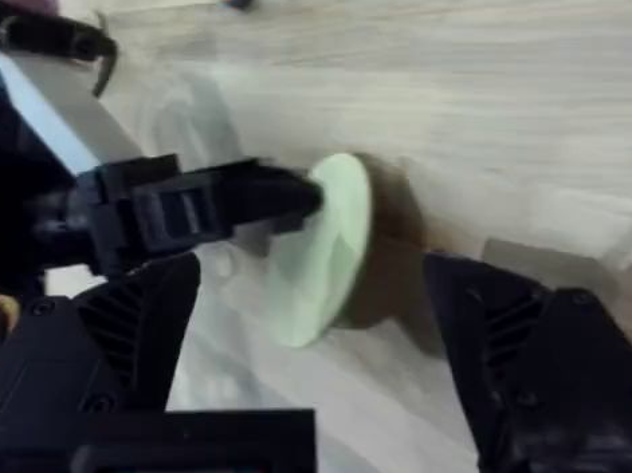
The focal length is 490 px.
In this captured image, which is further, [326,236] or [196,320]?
[196,320]

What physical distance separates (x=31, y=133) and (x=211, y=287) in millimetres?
173

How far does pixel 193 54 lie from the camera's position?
0.41 m

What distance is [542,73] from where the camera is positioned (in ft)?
0.71

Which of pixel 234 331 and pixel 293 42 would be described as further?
pixel 234 331

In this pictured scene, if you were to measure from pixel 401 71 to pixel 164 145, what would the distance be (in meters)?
0.26

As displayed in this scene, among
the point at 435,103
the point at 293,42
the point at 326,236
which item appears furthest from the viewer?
the point at 293,42

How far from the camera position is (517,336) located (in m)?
0.17

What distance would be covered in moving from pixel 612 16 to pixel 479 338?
0.14 m

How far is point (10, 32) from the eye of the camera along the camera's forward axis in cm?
28.7

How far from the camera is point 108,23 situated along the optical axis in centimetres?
52.8

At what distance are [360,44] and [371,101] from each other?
3.5cm

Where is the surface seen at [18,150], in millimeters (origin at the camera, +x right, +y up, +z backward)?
(-196, 57, -319)

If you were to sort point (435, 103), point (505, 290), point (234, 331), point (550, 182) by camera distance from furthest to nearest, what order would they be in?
point (234, 331) → point (435, 103) → point (550, 182) → point (505, 290)

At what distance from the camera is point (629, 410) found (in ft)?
0.47

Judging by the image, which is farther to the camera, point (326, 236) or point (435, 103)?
point (326, 236)

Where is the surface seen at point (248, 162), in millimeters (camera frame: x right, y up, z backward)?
(-46, 50, -332)

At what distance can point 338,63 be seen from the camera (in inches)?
11.78

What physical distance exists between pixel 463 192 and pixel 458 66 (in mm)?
63

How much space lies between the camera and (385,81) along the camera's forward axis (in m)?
0.28

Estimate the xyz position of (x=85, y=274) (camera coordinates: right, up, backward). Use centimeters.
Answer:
(-28.6, -4.7, -60.4)

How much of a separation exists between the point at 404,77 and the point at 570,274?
0.431ft

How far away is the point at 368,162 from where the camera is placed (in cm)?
28.6
